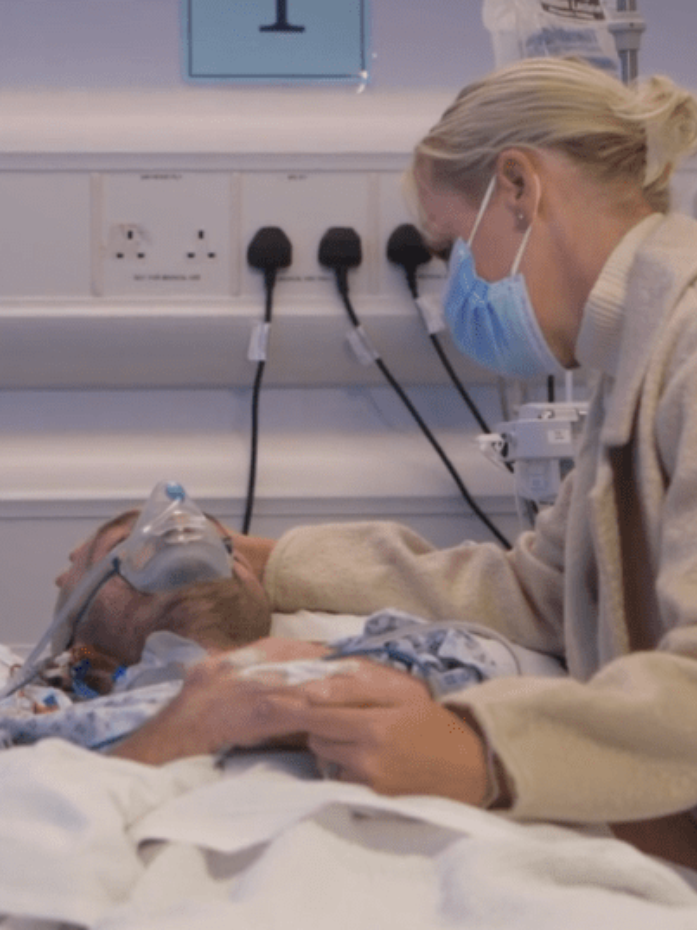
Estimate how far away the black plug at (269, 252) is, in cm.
281.4
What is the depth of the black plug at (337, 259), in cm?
282.2
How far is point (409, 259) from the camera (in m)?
2.828
